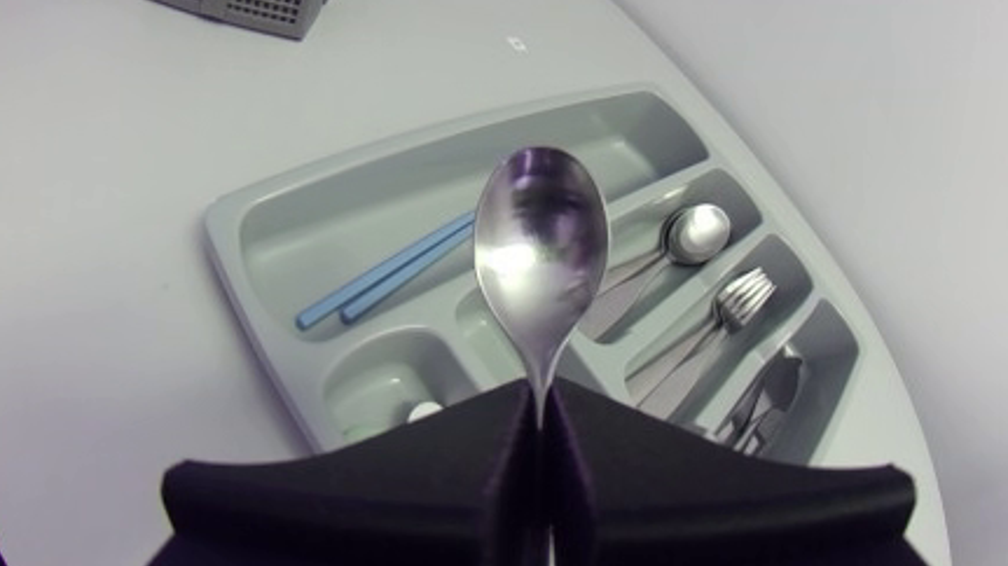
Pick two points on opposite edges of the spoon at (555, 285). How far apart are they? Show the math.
Actual size ≈ 2.3 cm
Edges: (480, 285), (597, 285)
Apparent size = 597 - 480 = 117 px
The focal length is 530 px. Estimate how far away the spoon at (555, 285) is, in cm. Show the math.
Distance from the camera = focal length × actual size / apparent size = 530 × 2.3 / 117 = 10.4 cm
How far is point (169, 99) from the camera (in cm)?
24.8
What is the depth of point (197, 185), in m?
0.23
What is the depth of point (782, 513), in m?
0.04
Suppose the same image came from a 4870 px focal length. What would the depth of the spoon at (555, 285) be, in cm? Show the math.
Distance from the camera = focal length × actual size / apparent size = 4870 × 2.3 / 117 = 95.7 cm
